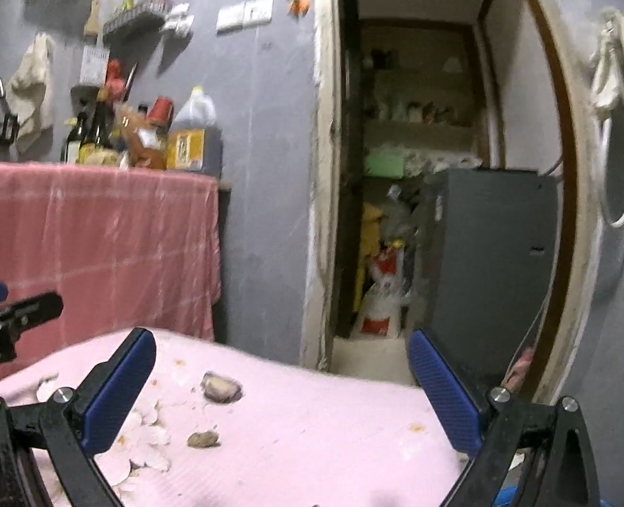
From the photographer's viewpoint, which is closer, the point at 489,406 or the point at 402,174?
the point at 489,406

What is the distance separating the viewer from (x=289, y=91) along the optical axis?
63.1 centimetres

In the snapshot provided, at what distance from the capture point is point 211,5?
2.066ft

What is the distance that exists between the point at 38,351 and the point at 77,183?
9.30 inches

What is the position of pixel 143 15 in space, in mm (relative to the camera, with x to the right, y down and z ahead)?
(-509, -766, 590)

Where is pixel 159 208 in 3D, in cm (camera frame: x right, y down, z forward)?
(-26.1, -7.7, 45.5)

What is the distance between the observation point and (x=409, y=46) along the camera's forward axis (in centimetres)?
162.2

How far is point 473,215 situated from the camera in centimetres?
89.3

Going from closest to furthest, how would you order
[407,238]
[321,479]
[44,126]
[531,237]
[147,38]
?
[321,479] → [44,126] → [147,38] → [531,237] → [407,238]

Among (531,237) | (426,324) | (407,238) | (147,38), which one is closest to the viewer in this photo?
(147,38)

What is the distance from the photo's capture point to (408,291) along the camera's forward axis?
60.79 inches

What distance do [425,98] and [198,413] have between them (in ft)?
6.752

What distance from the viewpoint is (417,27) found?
154.4cm

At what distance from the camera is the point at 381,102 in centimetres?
174.5

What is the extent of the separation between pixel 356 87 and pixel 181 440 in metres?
1.580

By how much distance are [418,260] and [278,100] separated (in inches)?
39.46

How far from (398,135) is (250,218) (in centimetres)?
144.7

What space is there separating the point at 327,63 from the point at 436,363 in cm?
71.9

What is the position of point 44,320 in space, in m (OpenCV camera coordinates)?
(-0.160, 0.043, 0.120)

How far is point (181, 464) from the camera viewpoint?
0.165m

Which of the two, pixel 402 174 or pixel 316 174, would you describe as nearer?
pixel 316 174

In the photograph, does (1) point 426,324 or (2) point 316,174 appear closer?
(2) point 316,174

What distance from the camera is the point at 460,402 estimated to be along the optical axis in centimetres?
6.9
